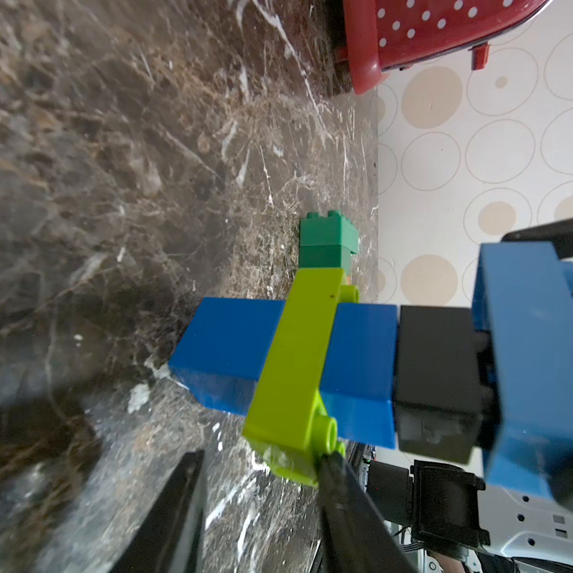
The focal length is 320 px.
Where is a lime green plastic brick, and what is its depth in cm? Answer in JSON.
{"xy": [291, 428], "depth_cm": 8.7}
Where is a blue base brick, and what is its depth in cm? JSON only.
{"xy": [357, 376], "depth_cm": 9.0}
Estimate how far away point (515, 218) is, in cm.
59.2
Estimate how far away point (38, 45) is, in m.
0.078
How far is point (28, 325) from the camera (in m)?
0.077
